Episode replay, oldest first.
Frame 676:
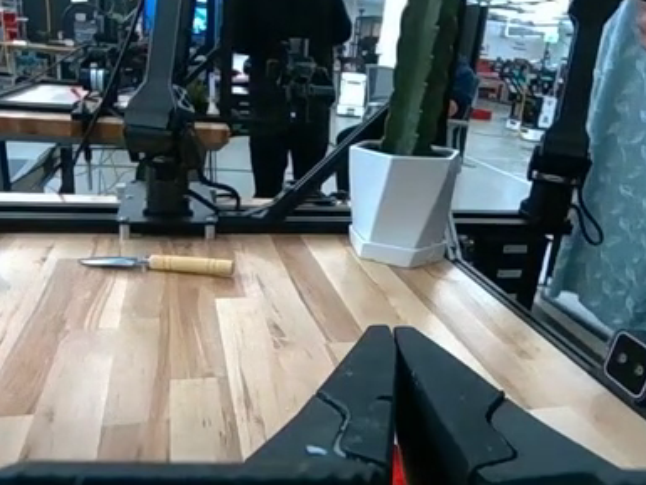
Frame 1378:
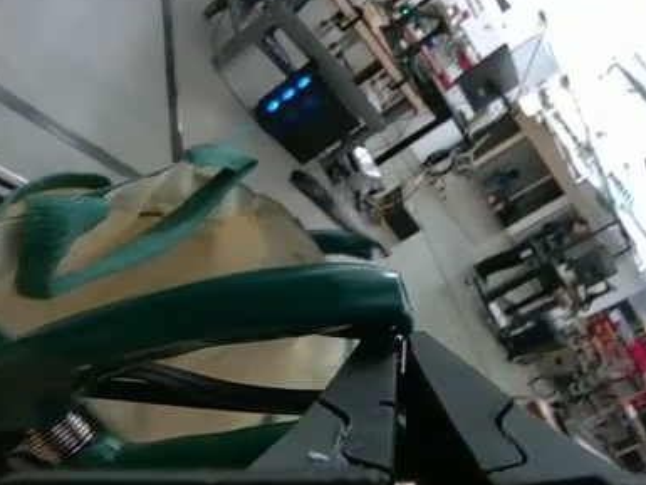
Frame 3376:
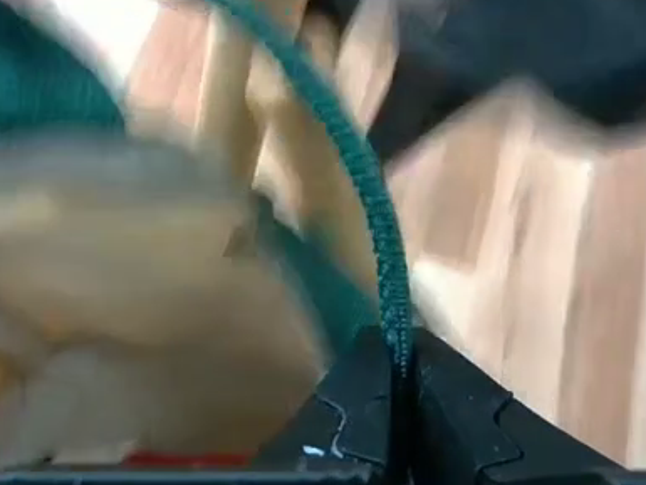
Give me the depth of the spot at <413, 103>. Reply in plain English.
About 175 millimeters from the camera.
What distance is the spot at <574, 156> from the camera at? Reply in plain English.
About 311 millimeters.
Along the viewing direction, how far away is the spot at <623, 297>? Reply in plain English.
Around 290 millimeters.
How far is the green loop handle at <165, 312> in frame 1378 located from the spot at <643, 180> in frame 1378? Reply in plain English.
~5229 millimeters
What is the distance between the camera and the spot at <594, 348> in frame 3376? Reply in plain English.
Maybe 278 millimeters.
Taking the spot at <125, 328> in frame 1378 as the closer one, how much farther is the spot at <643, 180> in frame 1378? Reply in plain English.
Something like 4409 millimeters.
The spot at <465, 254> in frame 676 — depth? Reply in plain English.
The depth is 816 millimeters.
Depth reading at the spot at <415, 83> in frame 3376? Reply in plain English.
169 millimeters from the camera.
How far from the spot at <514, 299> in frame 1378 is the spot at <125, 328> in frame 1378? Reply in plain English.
My estimate is 5113 millimeters.
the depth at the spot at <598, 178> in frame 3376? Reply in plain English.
Estimated at 310 millimeters.
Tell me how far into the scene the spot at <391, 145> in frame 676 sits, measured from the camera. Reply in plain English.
Roughly 681 millimeters from the viewpoint.
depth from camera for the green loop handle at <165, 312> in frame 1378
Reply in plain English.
I'd say 112 millimeters.
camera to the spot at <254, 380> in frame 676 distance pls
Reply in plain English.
Approximately 428 millimeters.
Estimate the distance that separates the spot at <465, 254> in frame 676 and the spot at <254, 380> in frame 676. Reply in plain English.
Around 482 millimeters, point to point.
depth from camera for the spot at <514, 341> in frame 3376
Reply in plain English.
271 millimeters.
